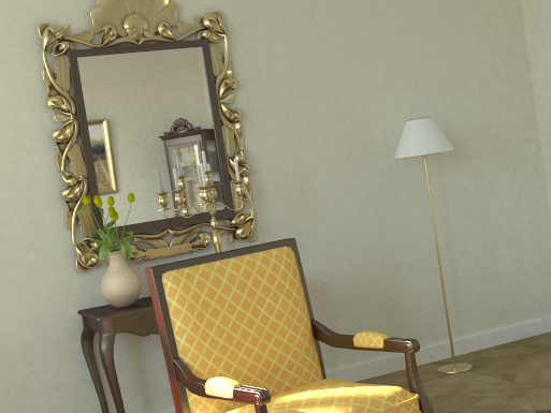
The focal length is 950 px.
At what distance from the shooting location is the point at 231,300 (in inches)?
135

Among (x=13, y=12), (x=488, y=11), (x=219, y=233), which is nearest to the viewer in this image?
(x=13, y=12)

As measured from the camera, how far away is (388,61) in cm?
606

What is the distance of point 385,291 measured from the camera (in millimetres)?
6002

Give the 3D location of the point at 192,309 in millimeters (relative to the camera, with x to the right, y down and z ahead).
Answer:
(-289, 361, 3333)

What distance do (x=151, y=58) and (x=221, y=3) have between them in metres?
0.57

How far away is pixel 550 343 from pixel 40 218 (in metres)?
3.29

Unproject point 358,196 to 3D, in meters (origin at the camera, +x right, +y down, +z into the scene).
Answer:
(0.52, -0.06, 5.95)

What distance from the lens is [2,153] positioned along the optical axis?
5102mm

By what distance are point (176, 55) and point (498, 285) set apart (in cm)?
264

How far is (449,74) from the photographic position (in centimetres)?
624

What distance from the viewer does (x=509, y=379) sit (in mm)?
5365

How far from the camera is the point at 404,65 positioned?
6105mm

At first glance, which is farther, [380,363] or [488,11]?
[488,11]

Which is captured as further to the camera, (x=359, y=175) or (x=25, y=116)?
(x=359, y=175)

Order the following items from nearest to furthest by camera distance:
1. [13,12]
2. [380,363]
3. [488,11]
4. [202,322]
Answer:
[202,322] < [13,12] < [380,363] < [488,11]

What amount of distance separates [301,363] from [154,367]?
201 cm

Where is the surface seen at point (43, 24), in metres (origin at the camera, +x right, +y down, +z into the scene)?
(-1.25, -0.99, 5.18)

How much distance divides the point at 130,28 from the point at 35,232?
1248mm

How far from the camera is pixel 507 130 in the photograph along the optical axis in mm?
6412

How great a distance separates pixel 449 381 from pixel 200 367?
2.60 metres

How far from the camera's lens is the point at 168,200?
5407 millimetres

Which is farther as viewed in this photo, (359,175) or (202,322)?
(359,175)
